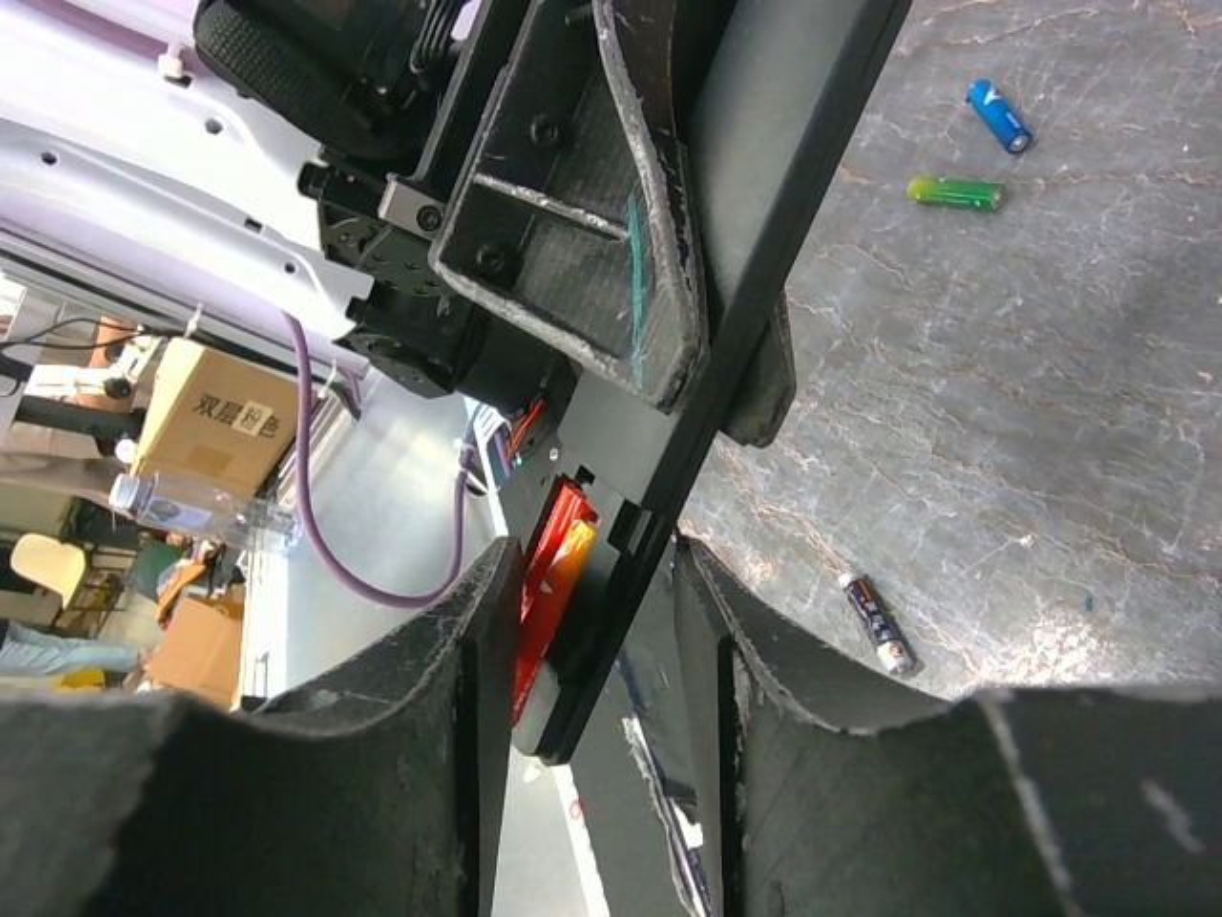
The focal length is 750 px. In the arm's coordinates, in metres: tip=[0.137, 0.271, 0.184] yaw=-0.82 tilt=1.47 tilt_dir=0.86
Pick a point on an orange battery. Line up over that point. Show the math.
Orange battery: pixel (541, 621)
Where the gripper would land: (596, 551)
Error right in the image ≈ -0.007 m
Error up in the image ≈ -0.014 m
Image right, in the arm's axes = (cos(yaw), sin(yaw)) = (cos(-0.82), sin(-0.82)) = (0.682, -0.731)
Image up, in the arm's axes = (-sin(yaw), cos(yaw)) = (0.731, 0.682)
Move = error right * image right + error up * image up = -0.007 * (0.682, -0.731) + (-0.014) * (0.731, 0.682) = (-0.015, -0.004) m
Goal = tip + move = (0.137, 0.271) + (-0.015, -0.004) = (0.122, 0.267) m
Distance to move = sqrt((-0.015)^2 + (-0.004)^2) = 0.016 m
Lined up to begin with (within 0.02 m)? 0.016 < 0.02, so yes
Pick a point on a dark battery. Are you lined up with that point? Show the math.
Dark battery: pixel (892, 650)
Where the gripper would land: (596, 551)
Error right in the image ≈ -0.022 m (measured parallel to the ground, though from here the point appears right of the landing spot)
Error up in the image ≈ 0.018 m (measured parallel to the ground, though from here the point appears below the landing spot)
Image right, in the arm's axes = (cos(yaw), sin(yaw)) = (cos(-0.82), sin(-0.82)) = (0.682, -0.731)
Image up, in the arm's axes = (-sin(yaw), cos(yaw)) = (0.731, 0.682)
Move = error right * image right + error up * image up = -0.022 * (0.682, -0.731) + 0.018 * (0.731, 0.682) = (-0.002, 0.028) m
Goal = tip + move = (0.137, 0.271) + (-0.002, 0.028) = (0.135, 0.299) m
Distance to move = sqrt((-0.002)^2 + 0.028^2) = 0.028 m
Lined up (within 0.02 m)? 0.028 >= 0.02, so no
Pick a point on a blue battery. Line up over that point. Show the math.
Blue battery: pixel (986, 100)
Where the gripper would land: (596, 551)
Error right in the image ≈ 0.075 m
Error up in the image ≈ 0.232 m
Image right, in the arm's axes = (cos(yaw), sin(yaw)) = (cos(-0.82), sin(-0.82)) = (0.682, -0.731)
Image up, in the arm's axes = (-sin(yaw), cos(yaw)) = (0.731, 0.682)
Move = error right * image right + error up * image up = 0.075 * (0.682, -0.731) + 0.232 * (0.731, 0.682) = (0.221, 0.103) m
Goal = tip + move = (0.137, 0.271) + (0.221, 0.103) = (0.358, 0.374) m
Distance to move = sqrt(0.221^2 + 0.103^2) = 0.244 m
Lined up to begin with (within 0.02 m)? 0.244 >= 0.02, so no
